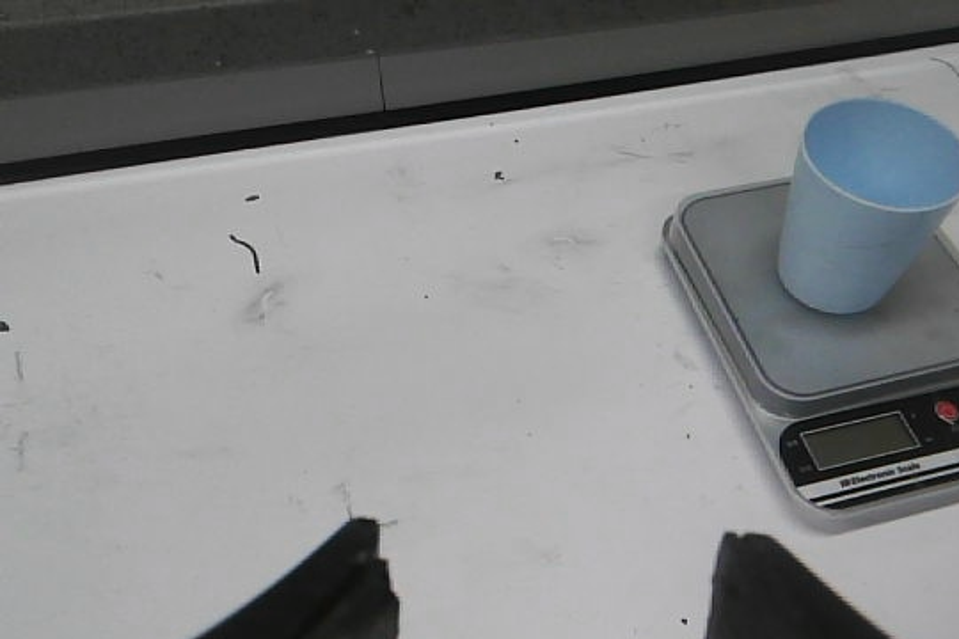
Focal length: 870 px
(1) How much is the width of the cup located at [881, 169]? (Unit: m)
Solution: I'd estimate 0.070 metres.
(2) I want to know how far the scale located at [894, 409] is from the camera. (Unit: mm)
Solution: 427 millimetres.
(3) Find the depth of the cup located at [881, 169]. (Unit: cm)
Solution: 42.6 centimetres.
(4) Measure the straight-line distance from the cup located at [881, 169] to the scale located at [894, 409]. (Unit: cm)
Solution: It comes to 11.7 centimetres.
